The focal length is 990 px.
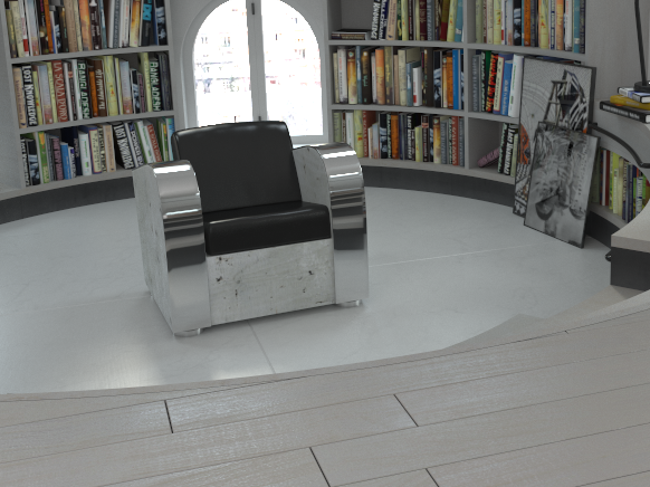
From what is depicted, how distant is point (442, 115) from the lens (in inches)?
230

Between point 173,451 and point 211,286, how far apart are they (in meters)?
2.27

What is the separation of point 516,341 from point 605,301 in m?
1.24

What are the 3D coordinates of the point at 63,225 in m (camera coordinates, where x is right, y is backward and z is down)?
(-1.44, -5.59, -0.11)

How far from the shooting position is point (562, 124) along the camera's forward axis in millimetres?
4906

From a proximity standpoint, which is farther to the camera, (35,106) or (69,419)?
(35,106)

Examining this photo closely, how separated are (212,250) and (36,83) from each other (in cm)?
235

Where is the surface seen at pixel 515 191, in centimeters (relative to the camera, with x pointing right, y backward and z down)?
(104, -534, -28)

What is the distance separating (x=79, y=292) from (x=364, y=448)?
312 cm

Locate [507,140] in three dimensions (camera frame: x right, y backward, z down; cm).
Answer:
(102, -544, -57)

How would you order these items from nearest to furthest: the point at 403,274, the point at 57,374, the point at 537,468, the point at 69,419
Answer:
the point at 537,468
the point at 69,419
the point at 57,374
the point at 403,274

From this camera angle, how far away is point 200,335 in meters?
3.96

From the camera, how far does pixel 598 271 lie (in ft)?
14.5

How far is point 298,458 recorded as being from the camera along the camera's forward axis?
1610 millimetres

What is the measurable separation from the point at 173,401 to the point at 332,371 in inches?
11.8

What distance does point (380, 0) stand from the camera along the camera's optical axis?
5.76 meters

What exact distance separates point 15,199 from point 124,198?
651mm

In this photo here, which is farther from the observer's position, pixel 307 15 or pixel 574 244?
pixel 307 15

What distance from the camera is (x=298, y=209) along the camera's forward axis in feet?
13.2

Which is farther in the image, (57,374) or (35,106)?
(35,106)

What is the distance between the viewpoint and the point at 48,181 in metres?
5.83

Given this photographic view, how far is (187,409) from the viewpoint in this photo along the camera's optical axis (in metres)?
1.80

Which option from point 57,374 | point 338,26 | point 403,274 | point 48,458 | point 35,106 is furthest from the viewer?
point 338,26
